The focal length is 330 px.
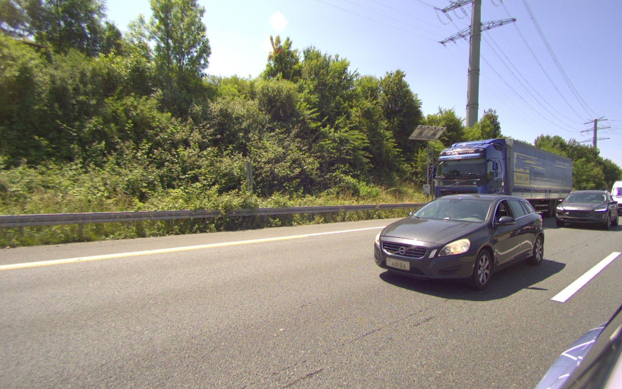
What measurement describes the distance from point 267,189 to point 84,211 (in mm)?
8379

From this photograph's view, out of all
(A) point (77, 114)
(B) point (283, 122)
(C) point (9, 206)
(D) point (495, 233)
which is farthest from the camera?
(B) point (283, 122)

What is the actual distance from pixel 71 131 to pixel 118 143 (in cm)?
187

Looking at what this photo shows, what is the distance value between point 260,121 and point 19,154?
12.9 meters

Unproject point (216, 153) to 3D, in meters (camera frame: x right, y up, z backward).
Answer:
(-5.19, 2.17, -17.98)

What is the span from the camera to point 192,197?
12817mm

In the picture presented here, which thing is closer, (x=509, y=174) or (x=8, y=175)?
(x=8, y=175)

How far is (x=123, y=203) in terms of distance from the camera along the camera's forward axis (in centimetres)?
1109

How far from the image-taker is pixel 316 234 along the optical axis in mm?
11419

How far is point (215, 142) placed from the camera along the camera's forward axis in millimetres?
19059

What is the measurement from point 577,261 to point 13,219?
14015 millimetres

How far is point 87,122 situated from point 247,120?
8.35m

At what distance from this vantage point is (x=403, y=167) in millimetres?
30124

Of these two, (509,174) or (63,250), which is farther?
(509,174)

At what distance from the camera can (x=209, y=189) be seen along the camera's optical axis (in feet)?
48.2

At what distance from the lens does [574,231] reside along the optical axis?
12620mm

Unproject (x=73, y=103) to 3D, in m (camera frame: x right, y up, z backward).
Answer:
(-10.90, 4.00, -14.99)

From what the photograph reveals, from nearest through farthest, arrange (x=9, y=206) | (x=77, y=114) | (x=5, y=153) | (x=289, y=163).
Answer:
(x=9, y=206), (x=5, y=153), (x=77, y=114), (x=289, y=163)

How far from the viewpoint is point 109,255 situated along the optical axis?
7434mm

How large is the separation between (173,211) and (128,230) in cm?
163

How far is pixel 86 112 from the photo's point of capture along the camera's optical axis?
1502cm

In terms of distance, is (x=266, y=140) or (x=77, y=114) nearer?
(x=77, y=114)

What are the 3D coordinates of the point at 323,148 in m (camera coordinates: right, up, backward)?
(0.84, 3.01, -22.60)
